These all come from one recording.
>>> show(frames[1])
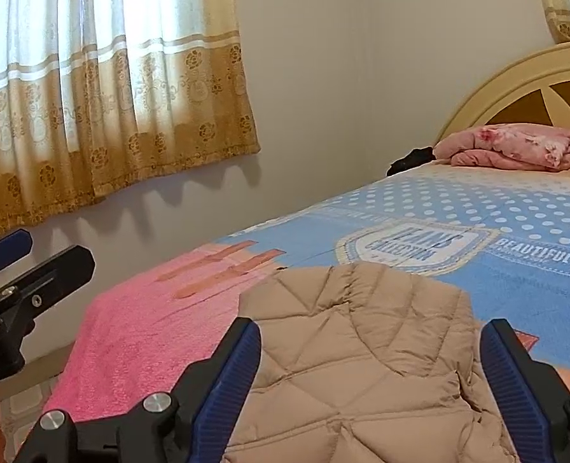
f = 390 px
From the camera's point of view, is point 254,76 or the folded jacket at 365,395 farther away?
point 254,76

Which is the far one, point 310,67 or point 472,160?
point 310,67

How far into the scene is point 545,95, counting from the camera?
around 1.47 meters

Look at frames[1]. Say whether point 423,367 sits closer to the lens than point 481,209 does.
yes

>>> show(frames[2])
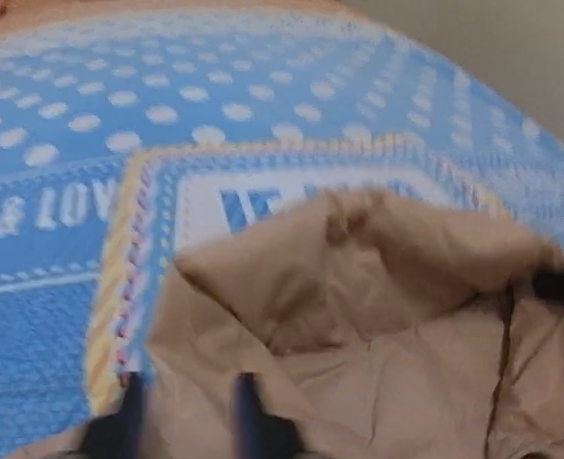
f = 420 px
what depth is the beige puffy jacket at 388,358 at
around 0.20 meters

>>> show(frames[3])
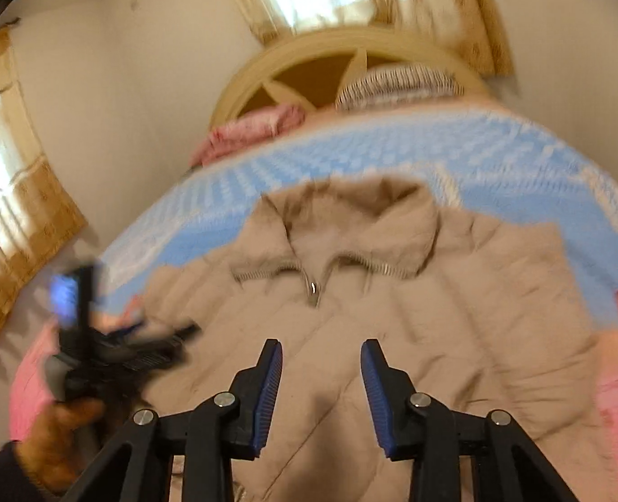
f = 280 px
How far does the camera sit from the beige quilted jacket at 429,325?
around 0.19 meters

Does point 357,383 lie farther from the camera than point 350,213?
no

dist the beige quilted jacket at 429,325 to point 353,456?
around 0.11 meters

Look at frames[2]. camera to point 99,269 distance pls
around 0.23 meters

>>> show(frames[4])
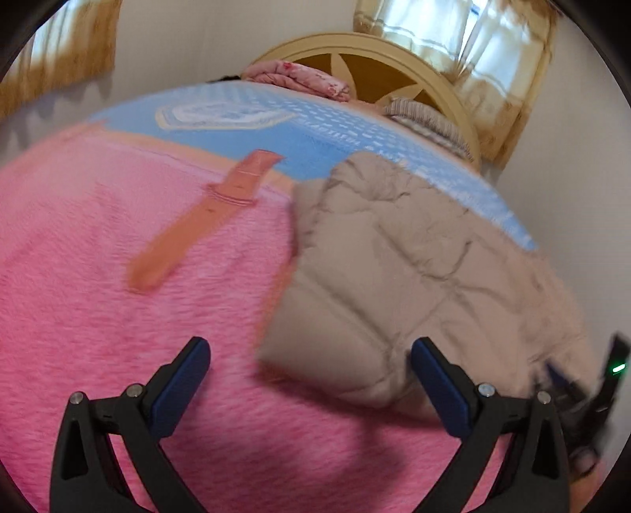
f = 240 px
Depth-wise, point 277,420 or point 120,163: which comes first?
point 277,420

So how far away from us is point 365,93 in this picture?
around 1.29 meters

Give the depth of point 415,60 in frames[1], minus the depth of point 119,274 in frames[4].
1.92 meters

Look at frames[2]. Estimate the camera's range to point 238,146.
around 0.35 meters

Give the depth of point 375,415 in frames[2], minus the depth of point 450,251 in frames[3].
-0.07 meters

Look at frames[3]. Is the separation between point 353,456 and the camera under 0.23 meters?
yes

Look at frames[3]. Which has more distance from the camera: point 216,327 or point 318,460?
point 216,327

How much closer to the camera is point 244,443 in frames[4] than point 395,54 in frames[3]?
1.08 meters

